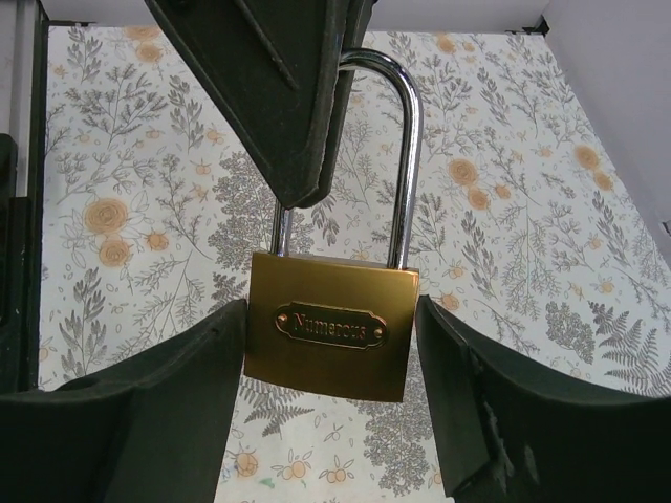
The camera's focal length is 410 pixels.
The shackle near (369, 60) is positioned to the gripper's right.
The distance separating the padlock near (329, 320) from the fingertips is 0.6 inches.
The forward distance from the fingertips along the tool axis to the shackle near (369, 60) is 2.0 inches.
